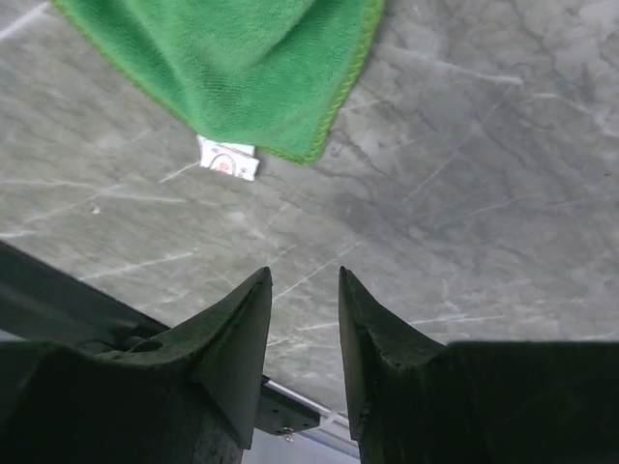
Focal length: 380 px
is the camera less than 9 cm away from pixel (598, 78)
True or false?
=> false
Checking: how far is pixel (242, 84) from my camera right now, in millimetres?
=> 137 mm
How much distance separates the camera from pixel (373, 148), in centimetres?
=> 16.0 cm
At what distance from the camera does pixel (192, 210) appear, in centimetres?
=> 19.5 cm
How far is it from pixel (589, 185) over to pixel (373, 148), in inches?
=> 3.7 in
